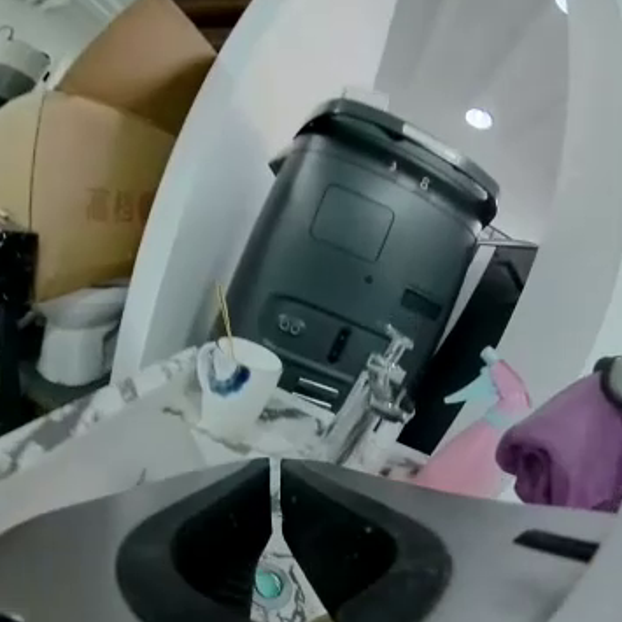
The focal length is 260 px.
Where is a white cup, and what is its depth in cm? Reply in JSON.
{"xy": [239, 388], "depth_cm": 24.8}
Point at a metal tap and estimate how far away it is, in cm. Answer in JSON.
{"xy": [375, 402], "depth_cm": 24.6}
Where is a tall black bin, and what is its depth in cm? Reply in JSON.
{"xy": [375, 214], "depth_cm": 51.1}
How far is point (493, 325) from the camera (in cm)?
65.1
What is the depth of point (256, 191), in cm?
83.4
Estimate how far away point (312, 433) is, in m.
0.315
